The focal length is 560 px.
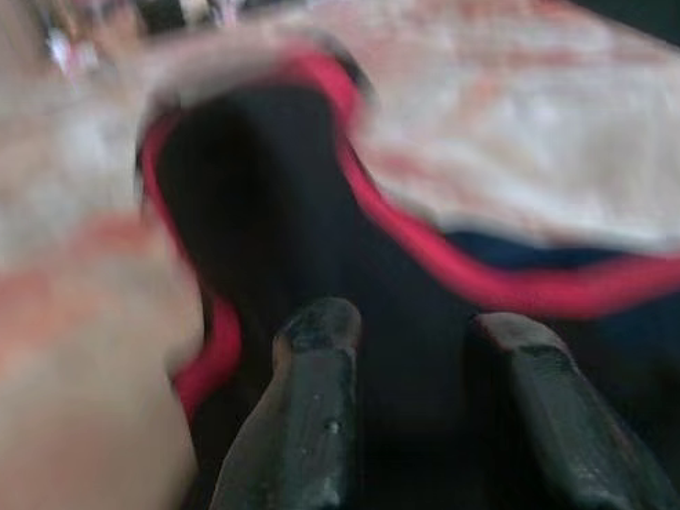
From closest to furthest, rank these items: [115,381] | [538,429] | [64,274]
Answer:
[538,429] < [115,381] < [64,274]

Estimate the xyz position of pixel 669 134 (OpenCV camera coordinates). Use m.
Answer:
(0.180, -0.066, 0.299)

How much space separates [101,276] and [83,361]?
0.192 feet

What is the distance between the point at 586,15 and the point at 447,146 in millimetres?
238

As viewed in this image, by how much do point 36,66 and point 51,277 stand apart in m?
0.766

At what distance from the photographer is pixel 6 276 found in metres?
0.306

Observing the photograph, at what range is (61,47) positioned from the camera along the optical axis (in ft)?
2.808

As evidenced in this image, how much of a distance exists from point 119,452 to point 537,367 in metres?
0.178

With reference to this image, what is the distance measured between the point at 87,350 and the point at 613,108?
315 mm

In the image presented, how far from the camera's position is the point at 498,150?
314 millimetres

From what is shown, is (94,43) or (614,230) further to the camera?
(94,43)

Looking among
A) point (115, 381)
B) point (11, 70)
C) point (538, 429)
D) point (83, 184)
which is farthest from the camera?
point (11, 70)

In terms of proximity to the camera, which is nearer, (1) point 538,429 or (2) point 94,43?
(1) point 538,429

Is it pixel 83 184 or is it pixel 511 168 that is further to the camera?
pixel 83 184

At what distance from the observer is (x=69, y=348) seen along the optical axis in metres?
0.252

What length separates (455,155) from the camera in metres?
0.318

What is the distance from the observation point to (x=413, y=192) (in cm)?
29.6

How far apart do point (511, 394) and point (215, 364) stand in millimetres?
124

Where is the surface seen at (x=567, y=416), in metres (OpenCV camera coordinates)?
(0.026, 0.018, 0.061)

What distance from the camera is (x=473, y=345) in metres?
0.088

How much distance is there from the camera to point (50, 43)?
34.10 inches

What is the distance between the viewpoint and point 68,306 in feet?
0.903

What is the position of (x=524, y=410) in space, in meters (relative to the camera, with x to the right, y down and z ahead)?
(0.022, 0.018, 0.064)
